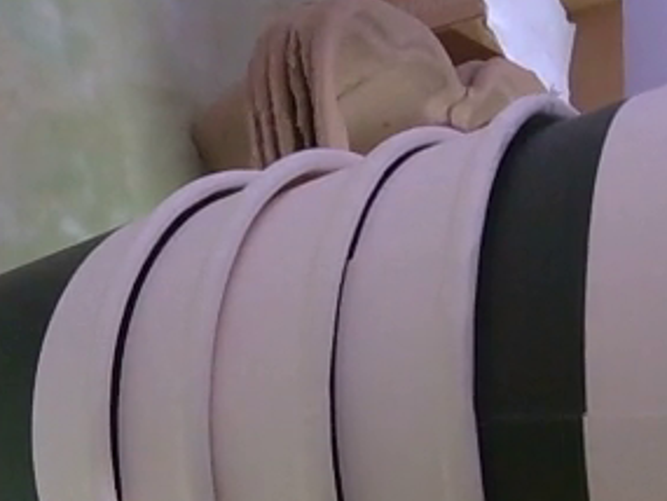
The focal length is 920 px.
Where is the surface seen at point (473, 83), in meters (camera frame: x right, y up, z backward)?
(0.058, 0.068, -0.388)

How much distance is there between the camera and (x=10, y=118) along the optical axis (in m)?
0.25

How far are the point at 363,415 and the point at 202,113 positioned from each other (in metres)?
0.24

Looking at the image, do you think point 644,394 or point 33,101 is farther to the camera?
point 33,101

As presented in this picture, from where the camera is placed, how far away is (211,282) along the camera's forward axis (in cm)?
11.4

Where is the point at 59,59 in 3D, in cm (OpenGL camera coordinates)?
(-7.9, 5.4, -27.4)

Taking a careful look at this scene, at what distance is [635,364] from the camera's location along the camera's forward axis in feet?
0.28

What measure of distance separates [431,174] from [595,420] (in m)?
0.04

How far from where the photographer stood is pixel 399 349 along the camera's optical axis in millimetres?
95

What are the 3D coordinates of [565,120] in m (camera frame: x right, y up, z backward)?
(0.027, 0.015, -0.110)

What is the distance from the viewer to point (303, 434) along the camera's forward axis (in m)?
0.10

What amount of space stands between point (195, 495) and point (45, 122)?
0.600ft

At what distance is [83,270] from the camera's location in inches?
5.29

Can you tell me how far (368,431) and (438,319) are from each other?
14 mm

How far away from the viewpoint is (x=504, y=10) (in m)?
0.54

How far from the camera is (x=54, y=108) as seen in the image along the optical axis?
0.27 m

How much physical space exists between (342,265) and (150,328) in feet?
0.10

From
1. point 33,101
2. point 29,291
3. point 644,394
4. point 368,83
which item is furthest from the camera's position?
point 368,83

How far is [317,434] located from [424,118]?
0.26 m

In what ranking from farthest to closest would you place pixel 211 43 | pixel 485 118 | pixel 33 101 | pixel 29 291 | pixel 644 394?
pixel 485 118 > pixel 211 43 > pixel 33 101 > pixel 29 291 > pixel 644 394

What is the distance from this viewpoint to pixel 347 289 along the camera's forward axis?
0.10 metres

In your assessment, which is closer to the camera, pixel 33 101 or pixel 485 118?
pixel 33 101
